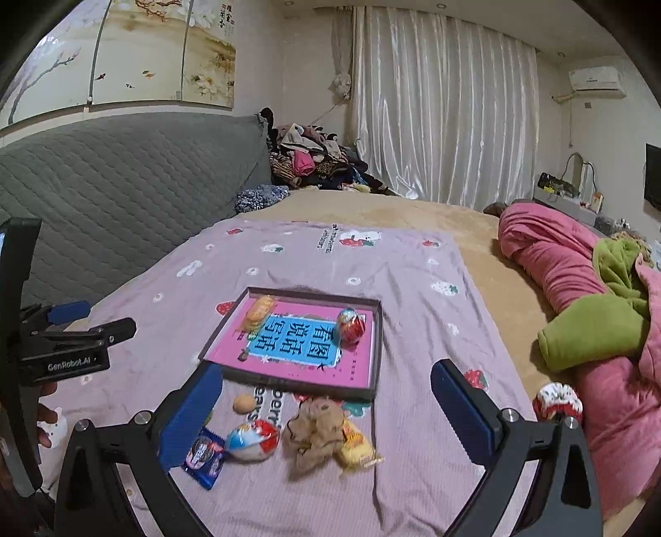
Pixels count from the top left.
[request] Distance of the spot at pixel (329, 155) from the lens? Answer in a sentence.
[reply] From where the picture was taken, the spot at pixel (329, 155) is about 6.0 feet away.
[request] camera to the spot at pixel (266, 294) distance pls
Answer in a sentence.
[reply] The spot at pixel (266, 294) sits 1.9 feet from the camera.
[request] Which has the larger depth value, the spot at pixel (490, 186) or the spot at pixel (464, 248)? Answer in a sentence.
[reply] Of the spot at pixel (490, 186) and the spot at pixel (464, 248), the one with the larger depth is the spot at pixel (490, 186).
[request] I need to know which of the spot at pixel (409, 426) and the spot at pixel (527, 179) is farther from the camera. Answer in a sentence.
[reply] Of the spot at pixel (409, 426) and the spot at pixel (527, 179), the camera is farther from the spot at pixel (527, 179).
